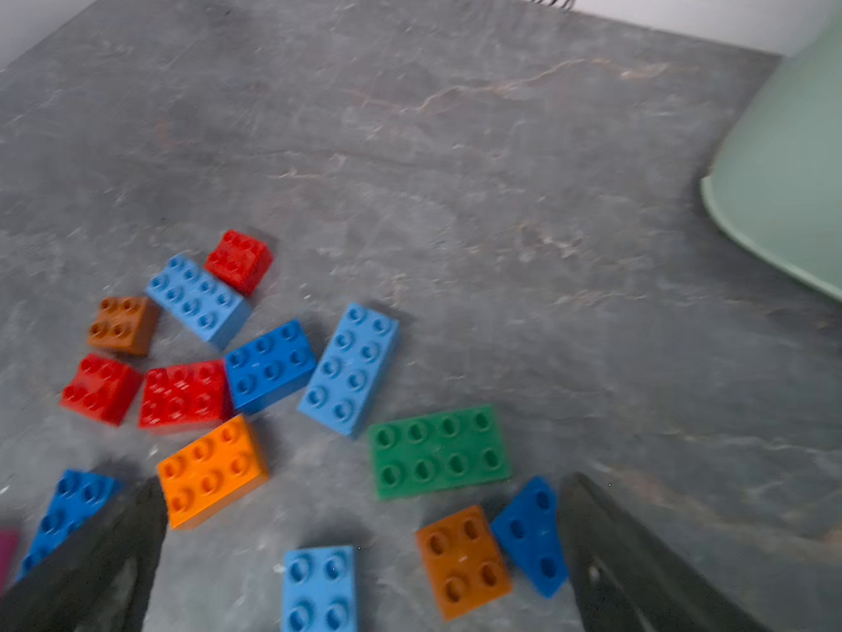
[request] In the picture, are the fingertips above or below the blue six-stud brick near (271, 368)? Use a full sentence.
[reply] The fingertips appear below the blue six-stud brick near (271, 368) in the picture.
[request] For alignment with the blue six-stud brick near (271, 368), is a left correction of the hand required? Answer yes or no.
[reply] yes
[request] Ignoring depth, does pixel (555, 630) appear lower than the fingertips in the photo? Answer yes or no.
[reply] Yes.
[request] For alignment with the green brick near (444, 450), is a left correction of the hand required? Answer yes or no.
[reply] no
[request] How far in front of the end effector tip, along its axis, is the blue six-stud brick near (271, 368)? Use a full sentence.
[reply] Looking down the gripper's axis, the fingertips are behind the blue six-stud brick near (271, 368) by 12.7 cm.
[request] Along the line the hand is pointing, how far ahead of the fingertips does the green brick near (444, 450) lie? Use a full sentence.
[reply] The gripper's remaining advance to be level with the green brick near (444, 450) is 8.3 cm.
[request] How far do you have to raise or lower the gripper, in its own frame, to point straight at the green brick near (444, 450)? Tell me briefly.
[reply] Shift 8.3 cm down.
